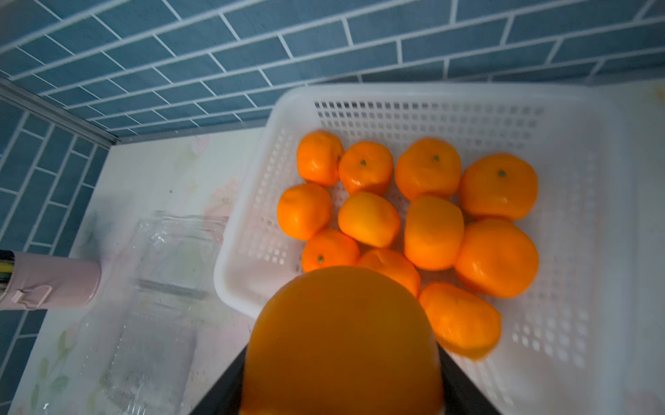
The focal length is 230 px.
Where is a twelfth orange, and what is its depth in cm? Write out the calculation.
Position in the image: (342, 334)
Edges: (250, 340), (435, 340)
Apparent size = 435 − 250 = 185 px
True size ≈ 6.2 cm
Depth = focal length × true size ÷ apparent size = 230 × 6.2 ÷ 185 = 7.7 cm
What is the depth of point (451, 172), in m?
0.266
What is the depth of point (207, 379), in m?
0.353
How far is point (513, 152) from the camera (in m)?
0.272
